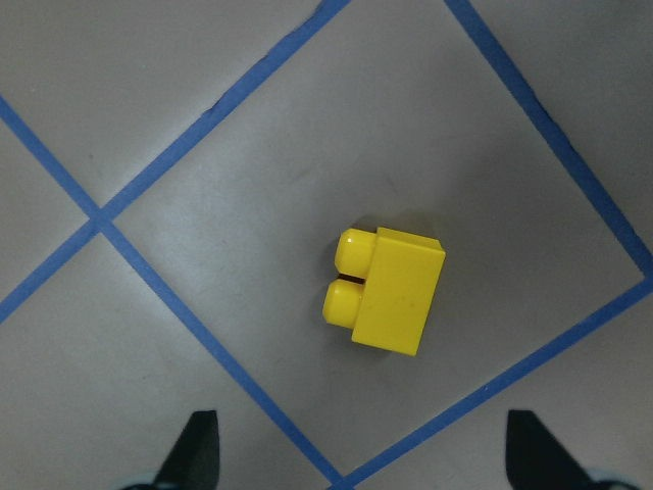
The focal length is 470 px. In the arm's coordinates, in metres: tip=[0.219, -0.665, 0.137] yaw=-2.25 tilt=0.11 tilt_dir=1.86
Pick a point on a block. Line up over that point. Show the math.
Block: at (380, 298)
Going straight down, the gripper lands at: (364, 311)
Gap right in the image ≈ 0.009 m
Gap up in the image ≈ 0.008 m
Image right, in the arm's axes = (cos(yaw), sin(yaw)) = (cos(-2.25), sin(-2.25)) = (-0.628, -0.778)
Image up, in the arm's axes = (-sin(yaw), cos(yaw)) = (0.778, -0.628)
Move = gap right × image right + gap up × image up = 0.009 × (-0.628, -0.778) + 0.008 × (0.778, -0.628) = (0.001, -0.012) m
Goal = tip + move = (0.219, -0.665) + (0.001, -0.012) = (0.220, -0.677) m
Length of the move = √(0.001² + (-0.012)²) = 0.012 m
Lined up to begin with (within 0.02 m)? 0.012 < 0.02, so yes
